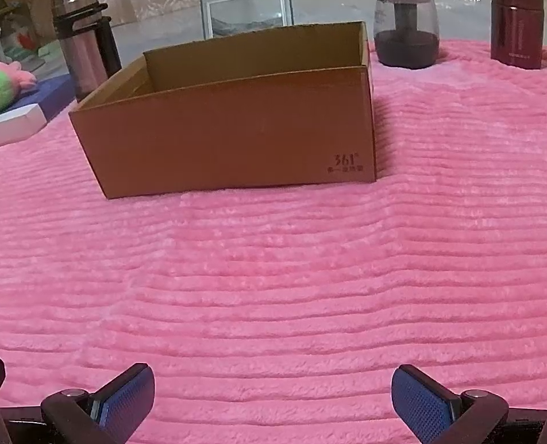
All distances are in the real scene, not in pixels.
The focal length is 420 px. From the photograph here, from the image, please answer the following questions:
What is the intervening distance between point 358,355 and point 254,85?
0.860 feet

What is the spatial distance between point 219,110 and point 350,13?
102.6 cm

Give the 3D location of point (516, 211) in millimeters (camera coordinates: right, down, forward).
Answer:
(240, -16, 377)

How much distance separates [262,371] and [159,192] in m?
0.29

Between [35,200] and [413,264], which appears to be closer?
[413,264]

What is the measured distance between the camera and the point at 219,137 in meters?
0.44

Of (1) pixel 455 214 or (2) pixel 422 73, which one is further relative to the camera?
(2) pixel 422 73

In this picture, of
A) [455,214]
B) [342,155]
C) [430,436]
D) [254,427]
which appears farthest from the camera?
[342,155]

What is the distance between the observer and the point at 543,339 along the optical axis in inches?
10.19

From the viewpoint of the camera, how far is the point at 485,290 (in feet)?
1.00

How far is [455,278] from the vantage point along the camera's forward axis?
0.32m

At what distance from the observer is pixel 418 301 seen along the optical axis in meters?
0.31

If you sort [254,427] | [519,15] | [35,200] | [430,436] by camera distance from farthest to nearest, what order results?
[519,15], [35,200], [254,427], [430,436]

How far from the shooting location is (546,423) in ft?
0.22

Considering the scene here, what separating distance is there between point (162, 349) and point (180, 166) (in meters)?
0.23

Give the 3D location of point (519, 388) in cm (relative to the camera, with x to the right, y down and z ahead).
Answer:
(16.3, 10.5, 23.4)

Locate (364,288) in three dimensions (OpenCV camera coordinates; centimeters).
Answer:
(7.2, 5.1, 33.1)

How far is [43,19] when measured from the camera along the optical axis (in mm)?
2105

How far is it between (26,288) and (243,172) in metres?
0.27

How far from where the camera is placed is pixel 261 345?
0.30 meters

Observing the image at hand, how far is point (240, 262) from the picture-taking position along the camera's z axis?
0.38 metres

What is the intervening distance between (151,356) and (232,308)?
2.98 inches

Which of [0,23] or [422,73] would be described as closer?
[422,73]
